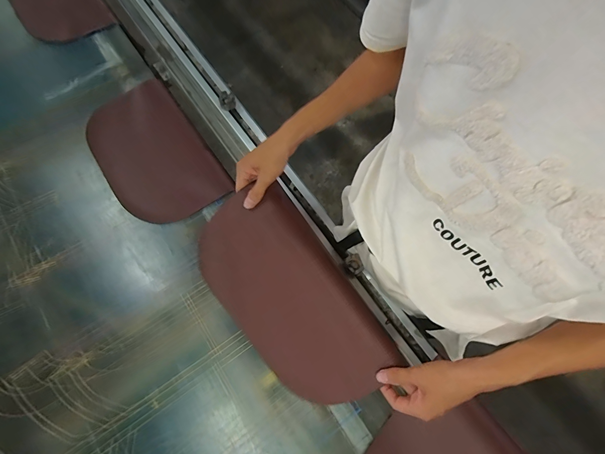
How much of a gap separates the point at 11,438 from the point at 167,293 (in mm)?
321

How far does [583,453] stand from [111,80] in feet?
7.343

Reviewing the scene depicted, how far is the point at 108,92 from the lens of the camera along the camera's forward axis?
778 mm

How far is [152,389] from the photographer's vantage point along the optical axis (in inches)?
21.22

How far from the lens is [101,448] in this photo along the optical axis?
0.506m

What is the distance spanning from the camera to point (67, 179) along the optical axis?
0.682 m

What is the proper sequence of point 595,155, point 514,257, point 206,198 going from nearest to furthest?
point 595,155, point 514,257, point 206,198

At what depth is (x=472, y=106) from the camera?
0.246 metres

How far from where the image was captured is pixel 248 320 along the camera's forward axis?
1.890 ft

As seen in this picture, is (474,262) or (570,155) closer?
(570,155)

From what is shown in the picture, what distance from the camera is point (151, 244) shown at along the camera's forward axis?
0.625 metres

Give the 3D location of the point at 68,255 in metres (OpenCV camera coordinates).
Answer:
(-0.466, 0.057, 0.615)

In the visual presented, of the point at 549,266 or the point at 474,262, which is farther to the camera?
the point at 474,262

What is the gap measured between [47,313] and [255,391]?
40.9cm

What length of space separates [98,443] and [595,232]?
2.321ft

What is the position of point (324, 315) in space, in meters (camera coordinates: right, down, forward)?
(0.041, 0.164, 0.571)

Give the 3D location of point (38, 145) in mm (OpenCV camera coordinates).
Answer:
(-616, -190, 720)

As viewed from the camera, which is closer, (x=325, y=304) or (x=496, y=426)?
(x=325, y=304)

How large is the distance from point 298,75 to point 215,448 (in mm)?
2021

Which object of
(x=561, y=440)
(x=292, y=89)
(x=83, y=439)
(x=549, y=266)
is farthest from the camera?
(x=292, y=89)

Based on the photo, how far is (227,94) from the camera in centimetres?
71.4

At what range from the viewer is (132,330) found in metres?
0.572

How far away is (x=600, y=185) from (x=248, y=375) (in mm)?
538
